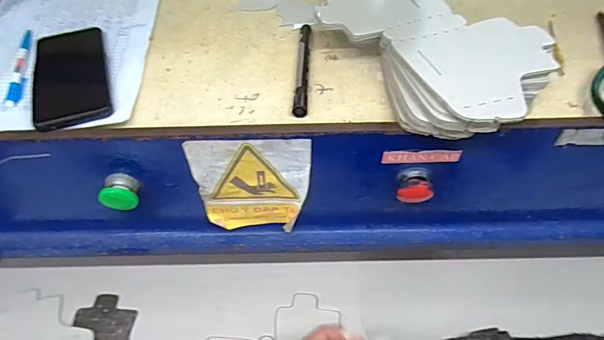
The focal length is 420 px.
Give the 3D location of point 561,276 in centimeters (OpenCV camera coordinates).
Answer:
(41.1, 16.9, 66.1)

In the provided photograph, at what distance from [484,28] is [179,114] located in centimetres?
32.9

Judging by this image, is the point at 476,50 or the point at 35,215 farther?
the point at 35,215

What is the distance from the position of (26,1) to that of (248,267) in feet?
1.576

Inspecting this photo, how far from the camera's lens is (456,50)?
41.3 centimetres

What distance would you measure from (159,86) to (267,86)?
12.0 cm

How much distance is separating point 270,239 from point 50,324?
363 millimetres

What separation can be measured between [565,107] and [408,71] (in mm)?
176

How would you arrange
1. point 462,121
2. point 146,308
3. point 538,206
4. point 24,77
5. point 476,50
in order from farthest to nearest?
point 146,308
point 538,206
point 24,77
point 476,50
point 462,121

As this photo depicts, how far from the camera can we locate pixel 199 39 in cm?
51.2

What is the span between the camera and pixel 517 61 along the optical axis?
400 millimetres

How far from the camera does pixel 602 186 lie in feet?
1.603

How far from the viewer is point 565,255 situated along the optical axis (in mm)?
581

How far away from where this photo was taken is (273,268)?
65.1 cm

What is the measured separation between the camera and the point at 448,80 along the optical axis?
14.87 inches

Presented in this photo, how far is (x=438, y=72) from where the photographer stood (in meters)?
0.388

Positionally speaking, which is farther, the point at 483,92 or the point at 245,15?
the point at 245,15

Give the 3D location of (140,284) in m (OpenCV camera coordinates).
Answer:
(-0.248, 0.176, 0.641)

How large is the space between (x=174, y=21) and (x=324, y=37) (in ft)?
0.639

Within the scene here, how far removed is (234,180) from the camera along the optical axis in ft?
1.543

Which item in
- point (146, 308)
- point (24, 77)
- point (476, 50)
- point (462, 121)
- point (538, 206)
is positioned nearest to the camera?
point (462, 121)

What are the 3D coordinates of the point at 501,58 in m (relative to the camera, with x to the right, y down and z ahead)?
(0.193, -0.108, 0.405)

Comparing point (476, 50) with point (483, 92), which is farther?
point (476, 50)
